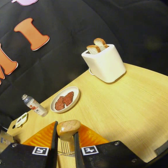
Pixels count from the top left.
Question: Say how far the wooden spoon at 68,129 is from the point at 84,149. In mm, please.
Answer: 45 mm

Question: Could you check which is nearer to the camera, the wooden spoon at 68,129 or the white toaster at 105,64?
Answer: The wooden spoon

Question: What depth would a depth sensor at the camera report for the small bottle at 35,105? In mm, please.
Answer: 464 mm

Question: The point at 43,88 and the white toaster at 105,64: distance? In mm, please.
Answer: 565 mm

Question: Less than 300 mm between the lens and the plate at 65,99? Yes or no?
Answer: No

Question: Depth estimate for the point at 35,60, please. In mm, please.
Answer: 610 mm

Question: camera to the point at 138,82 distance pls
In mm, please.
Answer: 328 mm

